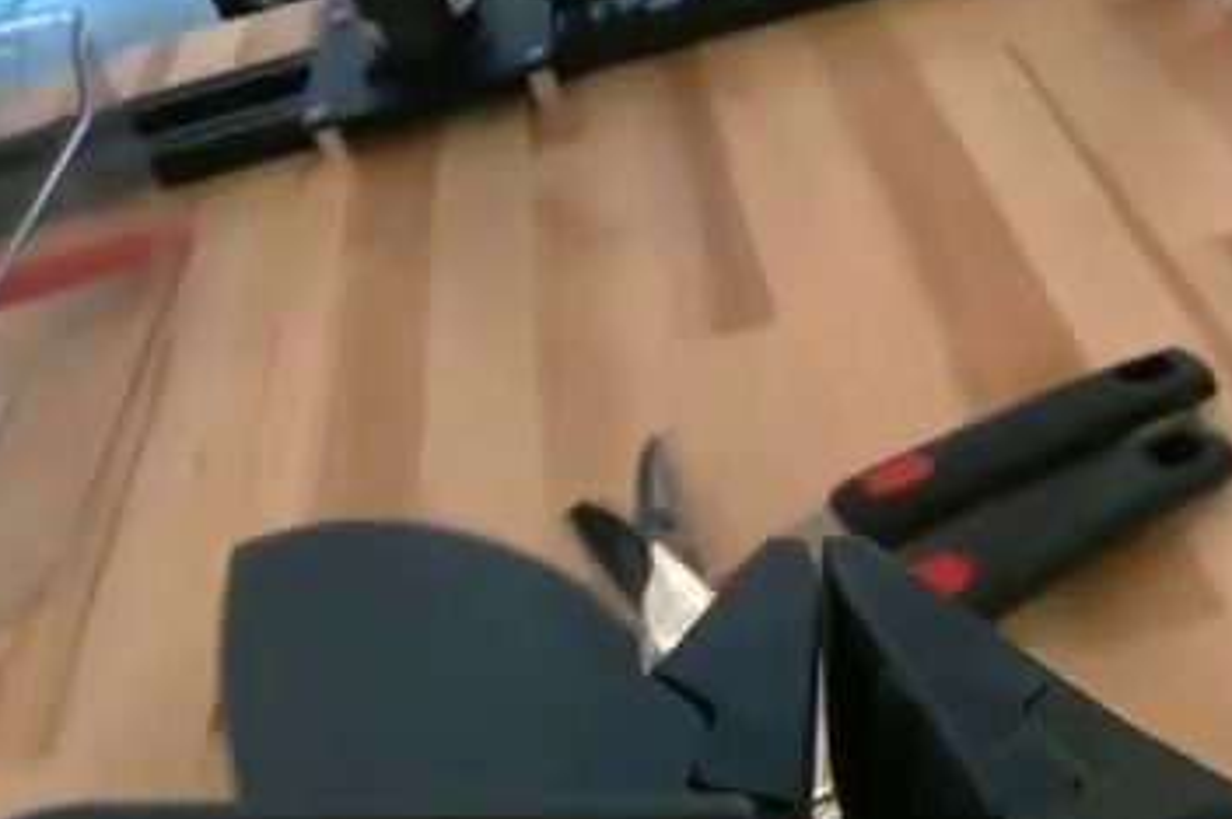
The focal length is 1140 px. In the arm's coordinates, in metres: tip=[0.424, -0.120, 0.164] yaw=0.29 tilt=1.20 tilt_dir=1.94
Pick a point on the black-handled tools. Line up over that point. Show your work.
Black-handled tools: pixel (1044, 467)
Where the gripper would land: below the image
Offset right in the image ~ 0.048 m
Offset up in the image ~ 0.151 m
Image right, in the arm's axes = (cos(yaw), sin(yaw)) = (cos(0.29), sin(0.29)) = (0.958, 0.286)
Image up, in the arm's axes = (-sin(yaw), cos(yaw)) = (-0.286, 0.958)
Move = offset right * image right + offset up * image up = 0.048 * (0.958, 0.286) + 0.151 * (-0.286, 0.958) = (0.003, 0.158) m
Target = tip + move = (0.424, -0.120) + (0.003, 0.158) = (0.427, 0.038) m
Length of the move = sqrt(0.003**2 + 0.158**2) = 0.158 m
Lined up to begin with (within 0.02 m)? 0.158 >= 0.02, so no
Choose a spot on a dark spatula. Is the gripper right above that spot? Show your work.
Dark spatula: pixel (414, 652)
Where the gripper would land: below the image
Offset right in the image ~ -0.114 m
Offset up in the image ~ 0.097 m
Image right, in the arm's axes = (cos(yaw), sin(yaw)) = (cos(0.29), sin(0.29)) = (0.958, 0.286)
Image up, in the arm's axes = (-sin(yaw), cos(yaw)) = (-0.286, 0.958)
Move = offset right * image right + offset up * image up = -0.114 * (0.958, 0.286) + 0.097 * (-0.286, 0.958) = (-0.137, 0.060) m
Target = tip + move = (0.424, -0.120) + (-0.137, 0.060) = (0.287, -0.060) m
Length of the move = sqrt((-0.137)**2 + 0.060**2) = 0.150 m
Lined up (within 0.02 m)? 0.150 >= 0.02, so no
